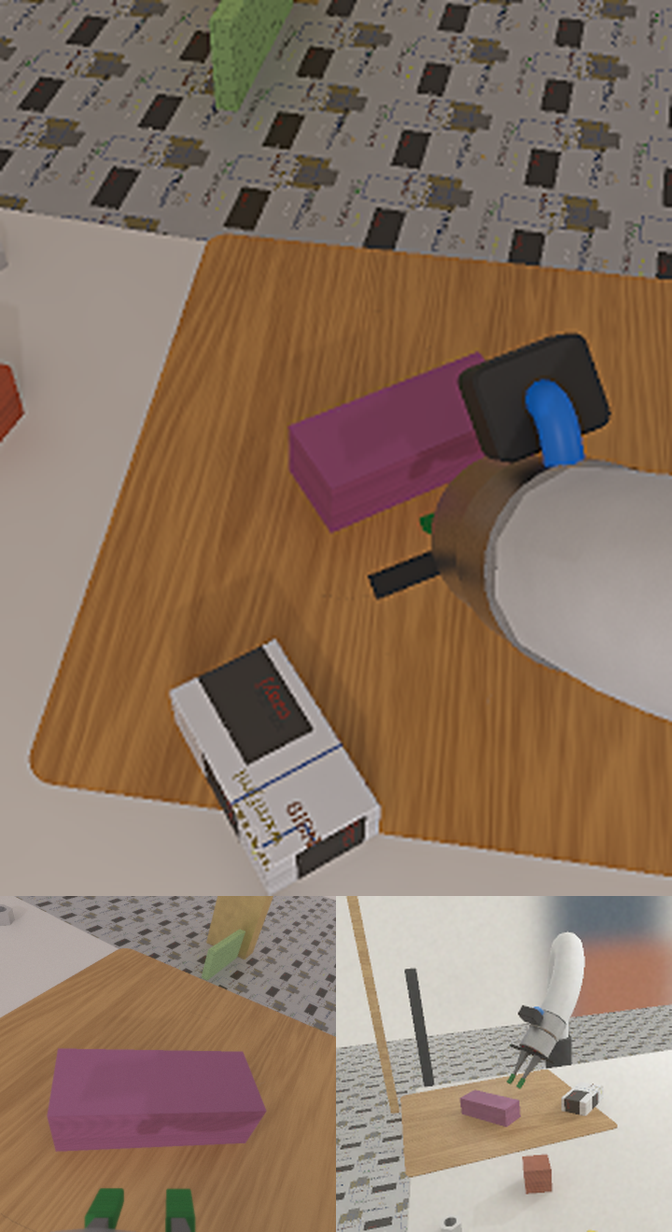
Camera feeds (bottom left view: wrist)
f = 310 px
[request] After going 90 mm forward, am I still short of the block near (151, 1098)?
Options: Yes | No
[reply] No
